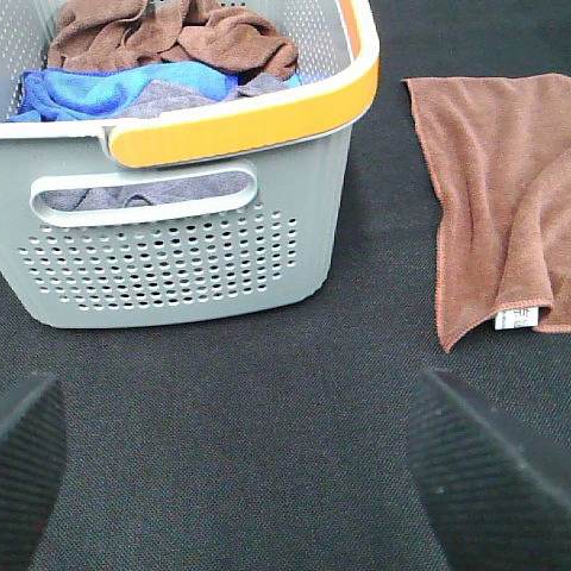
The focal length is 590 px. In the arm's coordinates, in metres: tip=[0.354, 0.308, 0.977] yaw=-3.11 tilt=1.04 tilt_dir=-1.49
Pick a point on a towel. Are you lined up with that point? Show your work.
Towel: at (535, 208)
Going straight down, the gripper lands: below the image
Error right in the image: about 0.216 m
Error up in the image: about 0.263 m
Image right, in the arm's axes = (cos(yaw), sin(yaw)) = (cos(-3.11), sin(-3.11)) = (-1.000, -0.032)
Image up, in the arm's axes = (-sin(yaw), cos(yaw)) = (0.032, -1.000)
Move = error right * image right + error up * image up = 0.216 * (-1.000, -0.032) + 0.263 * (0.032, -1.000) = (-0.208, -0.270) m
New position = tip + move = (0.354, 0.308) + (-0.208, -0.270) = (0.146, 0.038) m
Length of the move = sqrt((-0.208)^2 + (-0.270)^2) = 0.341 m
Lined up (within 0.02 m)? 0.341 >= 0.02, so no
